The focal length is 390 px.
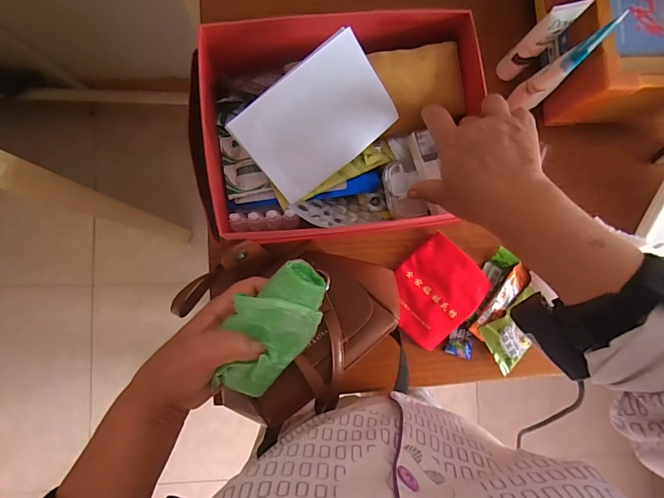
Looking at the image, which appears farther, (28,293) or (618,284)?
(28,293)

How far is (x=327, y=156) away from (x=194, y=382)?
251mm

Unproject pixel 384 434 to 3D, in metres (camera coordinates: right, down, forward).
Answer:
(0.038, 0.134, 0.282)

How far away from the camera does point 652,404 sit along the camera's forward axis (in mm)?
258

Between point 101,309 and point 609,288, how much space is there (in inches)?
50.37

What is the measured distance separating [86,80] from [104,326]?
0.74 metres

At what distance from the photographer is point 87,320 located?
116.3 cm

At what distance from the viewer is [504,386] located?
121.2 centimetres

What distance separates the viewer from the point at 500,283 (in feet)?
1.60

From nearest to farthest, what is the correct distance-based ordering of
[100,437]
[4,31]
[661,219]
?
[100,437], [661,219], [4,31]

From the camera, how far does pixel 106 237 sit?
46.25 inches

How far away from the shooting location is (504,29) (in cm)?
56.0

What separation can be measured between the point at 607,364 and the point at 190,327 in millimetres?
307

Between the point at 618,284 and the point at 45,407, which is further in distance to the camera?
the point at 45,407

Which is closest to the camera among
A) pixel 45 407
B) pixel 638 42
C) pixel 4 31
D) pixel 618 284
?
pixel 618 284

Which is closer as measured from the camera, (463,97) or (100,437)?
(100,437)

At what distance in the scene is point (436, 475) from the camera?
256 millimetres

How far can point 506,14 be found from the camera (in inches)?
21.69

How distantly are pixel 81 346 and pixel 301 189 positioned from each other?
1.10 meters

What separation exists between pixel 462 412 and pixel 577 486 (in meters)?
1.14

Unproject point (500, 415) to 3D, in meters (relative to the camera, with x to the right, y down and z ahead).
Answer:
(0.521, 0.512, 1.204)

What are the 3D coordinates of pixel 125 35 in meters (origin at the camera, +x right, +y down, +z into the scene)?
(-0.620, -0.641, 1.169)

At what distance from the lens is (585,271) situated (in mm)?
275
